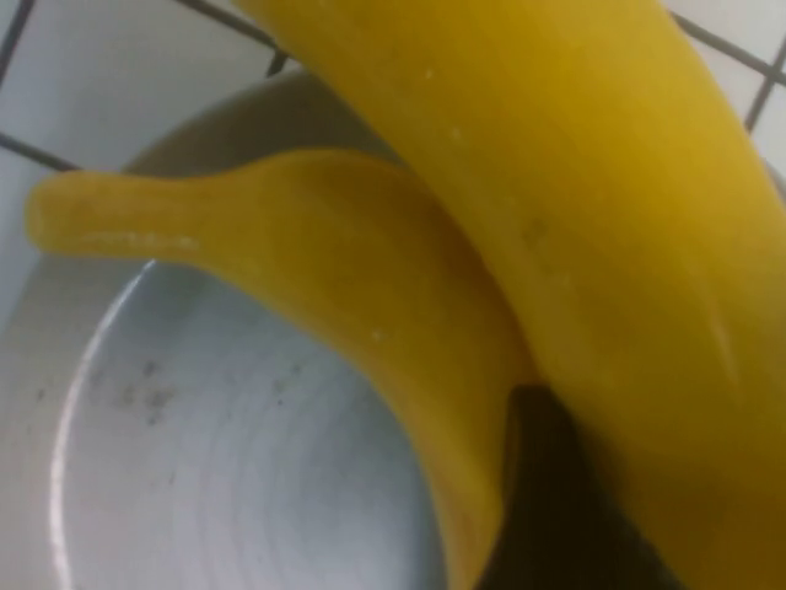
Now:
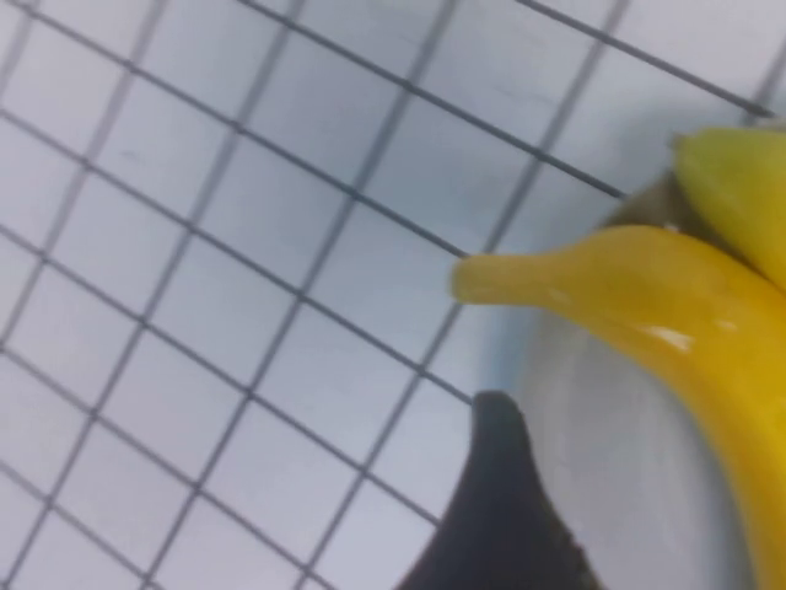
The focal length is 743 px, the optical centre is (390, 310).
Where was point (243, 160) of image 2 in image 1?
out of view
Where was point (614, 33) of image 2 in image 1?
out of view
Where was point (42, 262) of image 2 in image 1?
out of view
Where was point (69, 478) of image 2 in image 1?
out of view
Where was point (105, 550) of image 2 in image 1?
out of view
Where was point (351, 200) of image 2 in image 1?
out of view
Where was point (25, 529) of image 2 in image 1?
out of view
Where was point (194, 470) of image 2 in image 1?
out of view
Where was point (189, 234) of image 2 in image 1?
out of view
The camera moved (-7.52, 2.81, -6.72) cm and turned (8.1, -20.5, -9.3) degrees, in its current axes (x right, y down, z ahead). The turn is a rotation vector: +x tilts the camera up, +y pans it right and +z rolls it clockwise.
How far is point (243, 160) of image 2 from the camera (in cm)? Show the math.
Same point in image 1: out of view, so can't triangulate
Depth by eye ≈ 26.1 cm
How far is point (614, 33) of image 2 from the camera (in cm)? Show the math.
Same point in image 1: out of view, so can't triangulate
Depth by eye ≈ 22.8 cm
